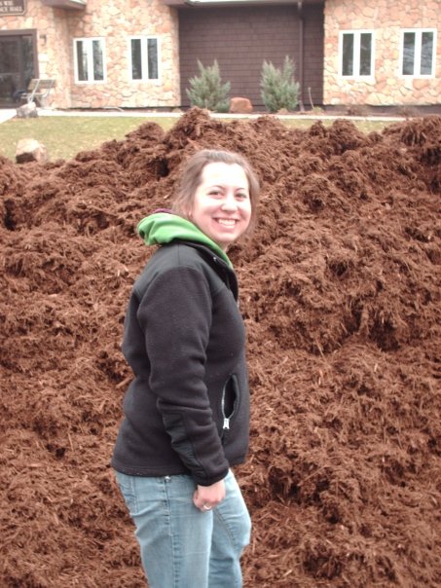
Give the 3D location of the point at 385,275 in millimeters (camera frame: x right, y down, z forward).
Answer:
(964, -105, 4348)

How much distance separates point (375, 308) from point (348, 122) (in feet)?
6.01

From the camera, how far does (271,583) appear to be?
2977 mm

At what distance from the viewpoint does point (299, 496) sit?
11.0 feet

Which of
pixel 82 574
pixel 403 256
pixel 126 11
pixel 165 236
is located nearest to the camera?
pixel 165 236

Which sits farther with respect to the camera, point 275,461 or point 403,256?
point 403,256

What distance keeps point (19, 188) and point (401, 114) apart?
13555 millimetres

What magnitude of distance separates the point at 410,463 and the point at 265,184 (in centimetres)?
209

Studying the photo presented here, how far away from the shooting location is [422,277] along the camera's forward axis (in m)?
4.38

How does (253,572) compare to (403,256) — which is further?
(403,256)

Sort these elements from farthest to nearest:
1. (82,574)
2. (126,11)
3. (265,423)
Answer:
(126,11)
(265,423)
(82,574)

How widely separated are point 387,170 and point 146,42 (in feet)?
62.3

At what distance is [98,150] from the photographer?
18.0 ft

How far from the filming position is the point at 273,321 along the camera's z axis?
4.10m

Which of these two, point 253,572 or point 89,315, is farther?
point 89,315

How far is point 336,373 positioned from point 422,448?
574mm

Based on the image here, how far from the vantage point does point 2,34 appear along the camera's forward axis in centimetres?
2302

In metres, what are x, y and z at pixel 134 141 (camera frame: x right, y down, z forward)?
(-0.62, -1.10, 5.36)

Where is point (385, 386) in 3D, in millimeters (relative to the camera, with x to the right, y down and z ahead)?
(853, 482, 3850)

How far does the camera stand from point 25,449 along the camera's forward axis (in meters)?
3.56

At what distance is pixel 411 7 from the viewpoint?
20922 mm

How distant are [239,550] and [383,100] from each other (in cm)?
2062

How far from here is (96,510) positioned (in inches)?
128
